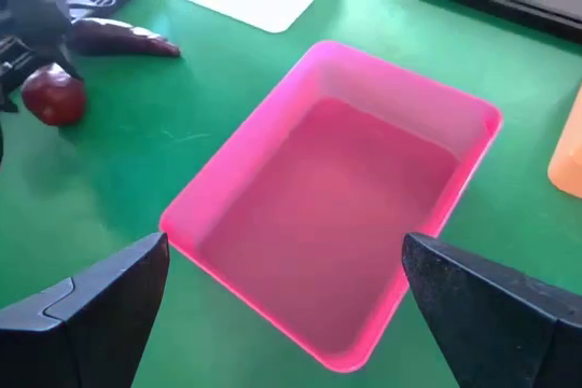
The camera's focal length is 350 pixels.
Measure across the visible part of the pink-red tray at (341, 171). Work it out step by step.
Physical span ≈ 25.9 cm
Edges: (253, 307), (392, 65)
Span in the image = √((392 − 253)² + (307 − 65)²) = 279 px
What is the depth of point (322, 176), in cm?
36.3
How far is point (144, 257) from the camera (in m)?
0.09
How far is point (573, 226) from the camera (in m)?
0.31
